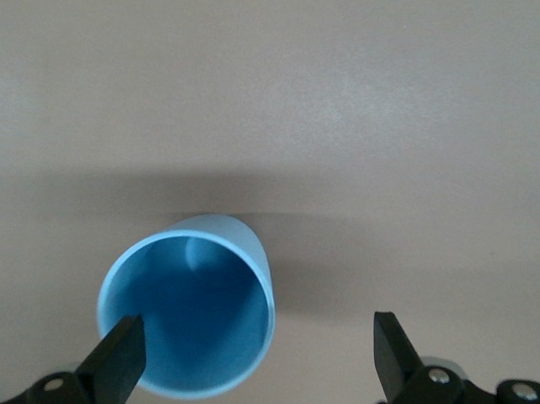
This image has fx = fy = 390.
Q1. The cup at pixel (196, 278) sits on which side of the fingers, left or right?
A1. left

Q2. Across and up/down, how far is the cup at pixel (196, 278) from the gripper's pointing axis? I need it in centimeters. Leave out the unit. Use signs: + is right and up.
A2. -5.0, -2.2

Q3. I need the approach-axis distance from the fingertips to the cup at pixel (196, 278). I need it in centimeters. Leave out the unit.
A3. 10.6

